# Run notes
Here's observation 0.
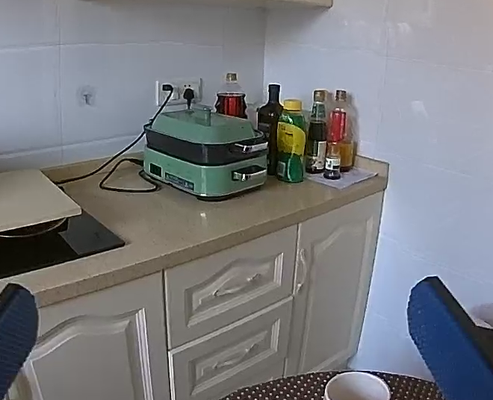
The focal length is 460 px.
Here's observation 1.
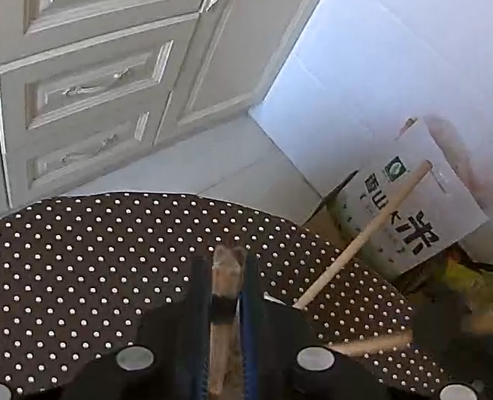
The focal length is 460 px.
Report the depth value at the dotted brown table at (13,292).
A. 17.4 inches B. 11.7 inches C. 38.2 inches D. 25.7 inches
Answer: B
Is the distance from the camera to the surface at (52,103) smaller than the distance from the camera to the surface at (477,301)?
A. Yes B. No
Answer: A
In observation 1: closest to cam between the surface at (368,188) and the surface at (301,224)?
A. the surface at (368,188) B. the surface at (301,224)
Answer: A
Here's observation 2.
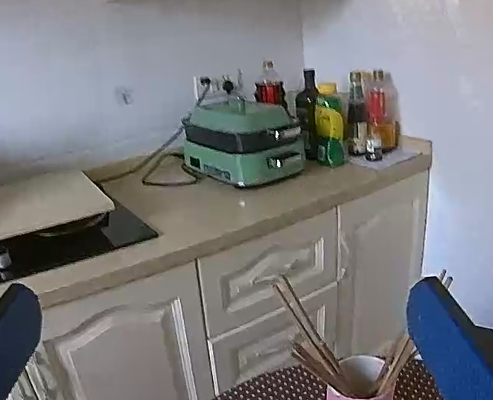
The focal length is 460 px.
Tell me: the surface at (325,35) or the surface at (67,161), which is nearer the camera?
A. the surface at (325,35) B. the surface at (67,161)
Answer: B
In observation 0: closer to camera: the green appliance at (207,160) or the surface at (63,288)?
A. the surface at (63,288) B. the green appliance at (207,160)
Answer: A
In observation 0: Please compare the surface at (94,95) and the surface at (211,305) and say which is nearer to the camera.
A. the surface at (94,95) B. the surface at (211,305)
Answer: B
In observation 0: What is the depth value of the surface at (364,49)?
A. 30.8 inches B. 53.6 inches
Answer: B
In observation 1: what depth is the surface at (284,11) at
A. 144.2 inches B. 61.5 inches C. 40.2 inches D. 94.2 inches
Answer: C
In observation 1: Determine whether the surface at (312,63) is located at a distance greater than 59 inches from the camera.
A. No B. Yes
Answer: A
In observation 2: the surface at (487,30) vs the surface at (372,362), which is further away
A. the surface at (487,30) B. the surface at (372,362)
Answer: A
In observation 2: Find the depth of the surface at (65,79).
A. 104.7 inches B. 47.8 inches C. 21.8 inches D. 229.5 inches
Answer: B
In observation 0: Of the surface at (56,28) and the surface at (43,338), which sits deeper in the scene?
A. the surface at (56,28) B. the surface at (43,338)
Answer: A
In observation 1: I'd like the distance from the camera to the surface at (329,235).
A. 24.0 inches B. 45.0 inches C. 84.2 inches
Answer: B
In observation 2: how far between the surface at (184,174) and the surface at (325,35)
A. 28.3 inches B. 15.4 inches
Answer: A
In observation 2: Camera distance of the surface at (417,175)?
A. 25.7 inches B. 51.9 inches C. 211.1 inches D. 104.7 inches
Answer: B
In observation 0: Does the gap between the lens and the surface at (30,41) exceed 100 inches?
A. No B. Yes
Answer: A
